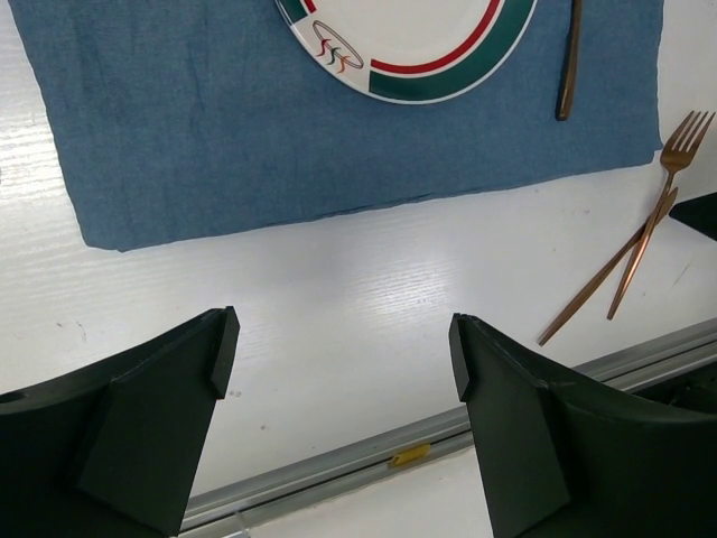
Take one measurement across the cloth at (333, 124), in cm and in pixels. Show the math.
Physical size: about 46.6 cm
Endpoints: (50, 124), (658, 124)
Apparent size = 658 - 50 = 608 px
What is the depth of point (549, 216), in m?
0.399
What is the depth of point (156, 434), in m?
0.100
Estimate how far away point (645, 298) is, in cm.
47.0
